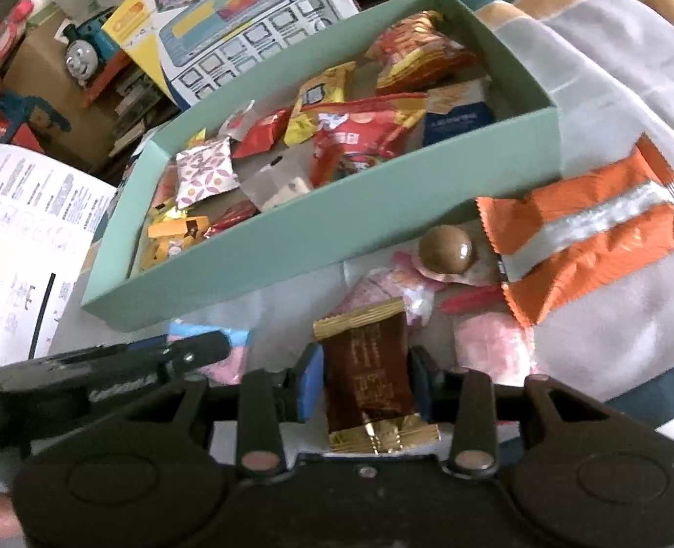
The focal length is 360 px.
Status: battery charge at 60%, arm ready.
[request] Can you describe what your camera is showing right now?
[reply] My black gripper is around a brown and gold wrapped packet, with more colorful wrapped snacks lying on a pale cloth and in a green box.
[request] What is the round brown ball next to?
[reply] It is next to the large orange packet with a silver band.
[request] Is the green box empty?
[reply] No, it has many wrapped packets in it.
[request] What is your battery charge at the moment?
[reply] 60%
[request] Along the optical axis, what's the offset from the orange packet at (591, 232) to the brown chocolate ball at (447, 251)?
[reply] Roughly 40 mm farther from the camera.
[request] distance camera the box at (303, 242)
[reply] Depth: 203 mm.
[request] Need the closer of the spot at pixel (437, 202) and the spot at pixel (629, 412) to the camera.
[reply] The spot at pixel (629, 412) is nearer the lens.
